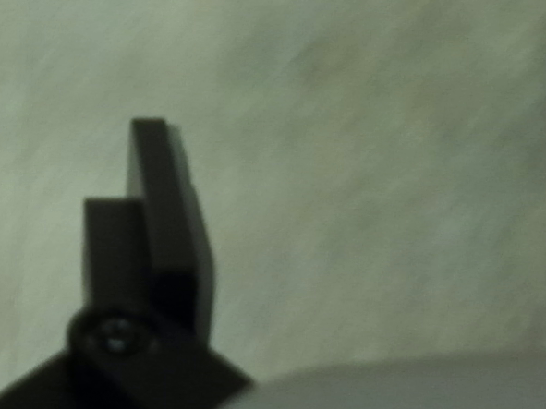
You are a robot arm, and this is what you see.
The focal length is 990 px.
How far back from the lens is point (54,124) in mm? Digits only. 366
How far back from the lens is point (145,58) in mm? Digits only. 371
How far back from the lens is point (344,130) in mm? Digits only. 433
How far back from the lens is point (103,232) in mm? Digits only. 131
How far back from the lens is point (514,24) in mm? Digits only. 446
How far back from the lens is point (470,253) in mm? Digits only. 505
